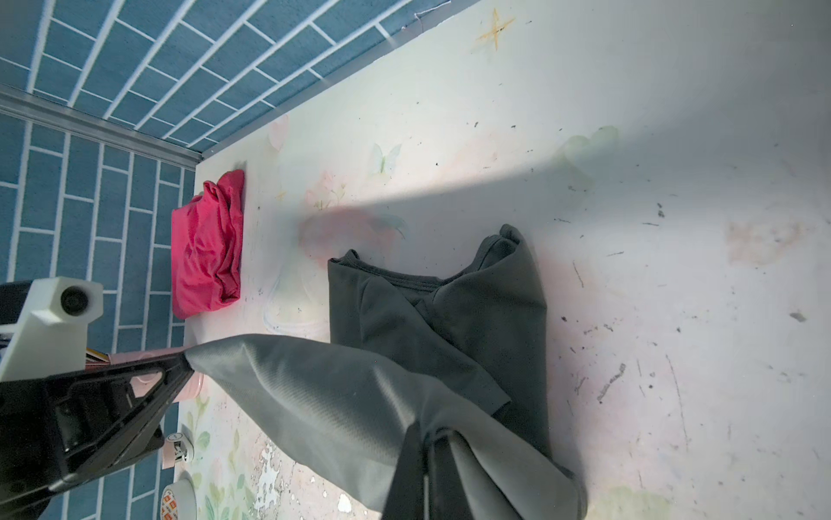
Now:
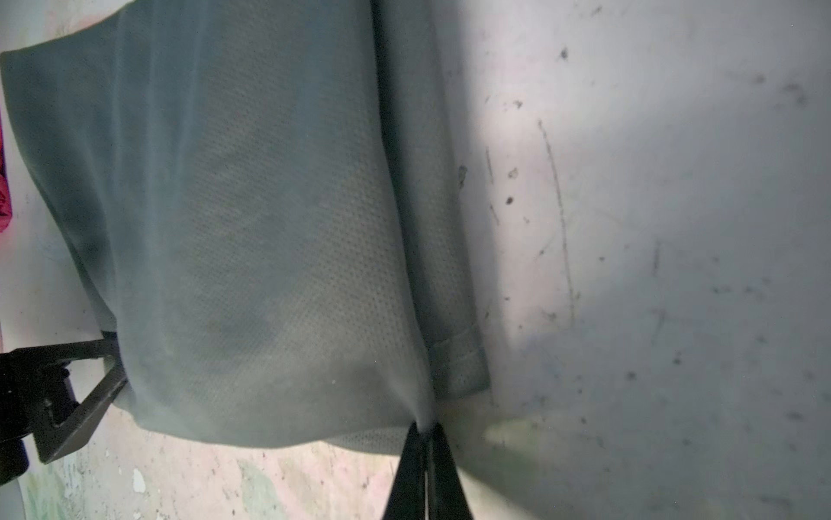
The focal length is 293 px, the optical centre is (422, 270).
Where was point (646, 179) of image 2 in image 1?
[721, 395]
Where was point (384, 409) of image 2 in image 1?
[577, 481]
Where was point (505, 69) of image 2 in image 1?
[648, 328]
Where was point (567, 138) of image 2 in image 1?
[681, 367]
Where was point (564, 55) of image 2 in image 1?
[678, 331]
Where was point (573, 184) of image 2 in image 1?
[685, 388]
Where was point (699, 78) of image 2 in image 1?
[742, 360]
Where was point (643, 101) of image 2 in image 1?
[718, 362]
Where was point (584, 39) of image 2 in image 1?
[688, 328]
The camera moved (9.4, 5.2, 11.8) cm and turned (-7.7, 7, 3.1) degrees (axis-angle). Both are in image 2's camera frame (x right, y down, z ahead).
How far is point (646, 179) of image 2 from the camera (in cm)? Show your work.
In image 1: (721, 395)
Lens distortion: small, but non-square pixels can throw off triangulation
Depth by eye ≈ 6.9 cm
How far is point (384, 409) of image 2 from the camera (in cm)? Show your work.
In image 1: (577, 481)
Lens distortion: small, but non-square pixels can throw off triangulation
Depth by eye ≈ 9.8 cm
